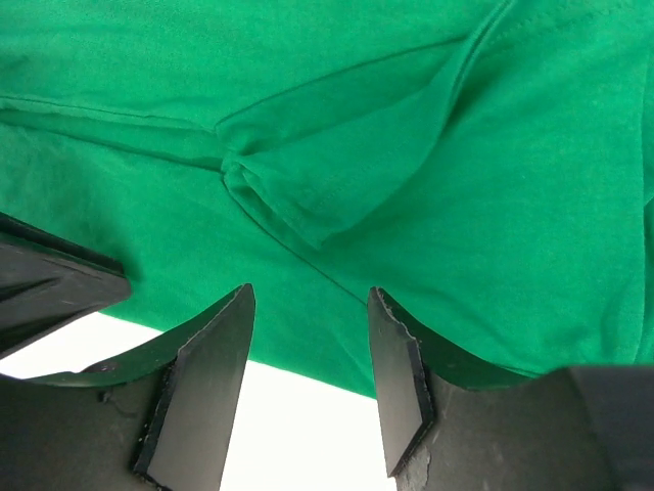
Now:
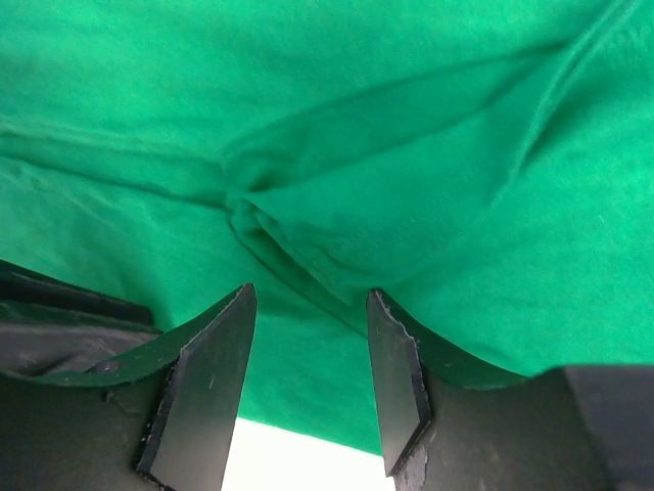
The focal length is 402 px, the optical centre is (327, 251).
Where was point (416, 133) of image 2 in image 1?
[371, 107]
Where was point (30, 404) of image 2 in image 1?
on the gripper
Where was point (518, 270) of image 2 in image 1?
[456, 221]
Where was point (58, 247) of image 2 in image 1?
[87, 207]
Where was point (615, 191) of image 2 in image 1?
[533, 153]
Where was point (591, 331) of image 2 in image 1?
[520, 275]
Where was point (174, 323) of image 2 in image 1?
[178, 273]
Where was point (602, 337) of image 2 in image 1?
[530, 280]
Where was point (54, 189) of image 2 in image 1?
[86, 159]
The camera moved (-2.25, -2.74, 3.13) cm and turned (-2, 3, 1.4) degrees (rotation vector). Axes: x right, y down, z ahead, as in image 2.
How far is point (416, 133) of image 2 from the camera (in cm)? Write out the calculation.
In image 1: (371, 107)
Lens distortion: small
Corrected for the turn = (371, 107) rotated by (2, -3, -1.4) degrees = (347, 91)
Shift in x = 347 − 416 = -69 px
Pixels from centre = 347 − 327 = 20 px
Depth = (focal length × move right − pixels from centre × move ahead) / shift = (402 × (-2.25) − 20 × 3.13) / (-69) = (-904.5 − 62.6) / (-69) = -967.1 / (-69) = 14.0 cm
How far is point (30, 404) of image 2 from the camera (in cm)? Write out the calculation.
In image 1: it moves with the camera, so can't triangulate
Estimated depth ≈ 4.0 cm
